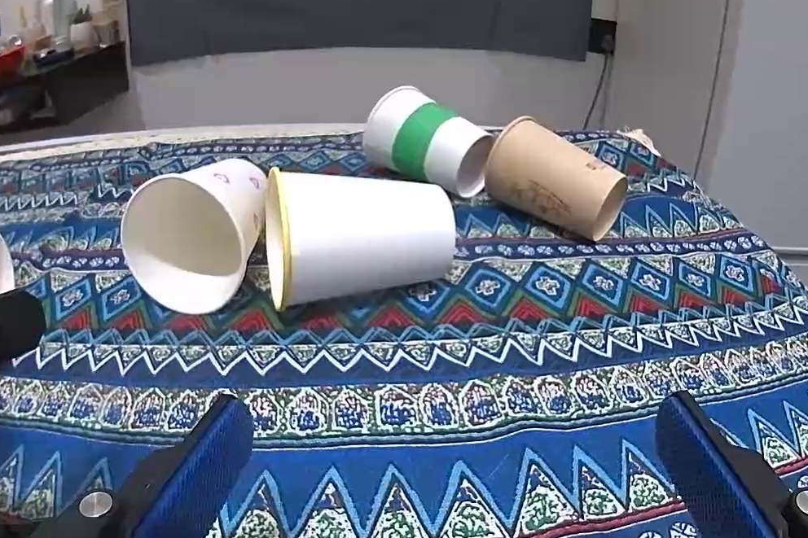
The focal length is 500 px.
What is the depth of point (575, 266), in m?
0.312
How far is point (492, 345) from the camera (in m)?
0.241
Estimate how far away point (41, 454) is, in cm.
15.0
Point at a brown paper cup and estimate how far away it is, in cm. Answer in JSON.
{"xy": [537, 172], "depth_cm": 33.3}
